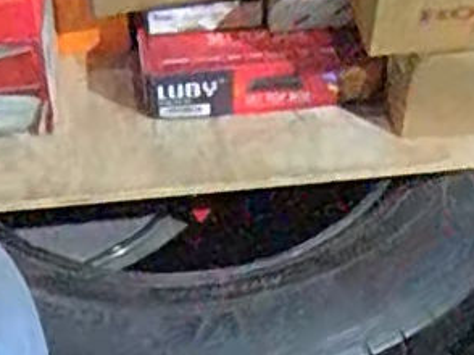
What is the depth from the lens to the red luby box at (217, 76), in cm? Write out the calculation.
Opposite edges: (135, 69), (338, 66)
Real span parallel to the image plane ≈ 16.3 cm
Span in the image = √((338 − 135)² + (69 − 66)²) = 203 px
Focal length ≈ 920 px
Depth = focal length × real span ÷ span in the image = 920 × 16.3 ÷ 203 = 73.9 cm
